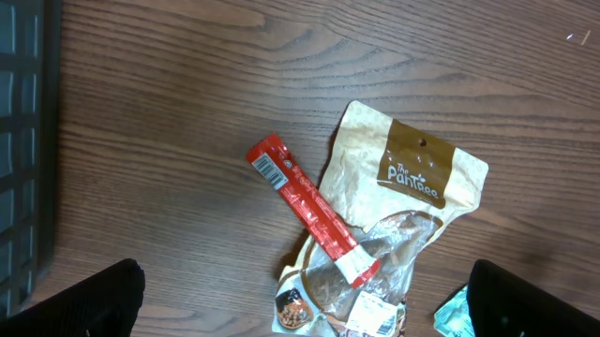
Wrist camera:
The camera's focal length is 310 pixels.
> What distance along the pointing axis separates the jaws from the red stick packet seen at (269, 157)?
0.18 meters.
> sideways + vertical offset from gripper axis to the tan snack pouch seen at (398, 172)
0.09 meters right / 0.05 meters down.
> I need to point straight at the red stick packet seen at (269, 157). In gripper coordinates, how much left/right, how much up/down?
0.03 meters left / 0.04 meters down.
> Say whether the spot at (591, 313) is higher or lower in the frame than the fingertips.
Lower.
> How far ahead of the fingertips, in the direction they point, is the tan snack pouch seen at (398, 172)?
0.17 meters.
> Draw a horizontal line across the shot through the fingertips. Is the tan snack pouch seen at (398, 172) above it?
Yes.
